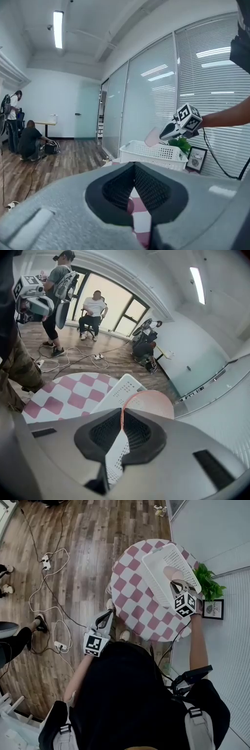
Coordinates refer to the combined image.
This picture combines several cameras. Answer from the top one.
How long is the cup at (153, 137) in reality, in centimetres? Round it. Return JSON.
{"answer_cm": 11}
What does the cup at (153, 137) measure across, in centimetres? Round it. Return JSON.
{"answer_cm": 7}
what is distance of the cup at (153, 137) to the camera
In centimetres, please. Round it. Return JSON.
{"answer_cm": 42}
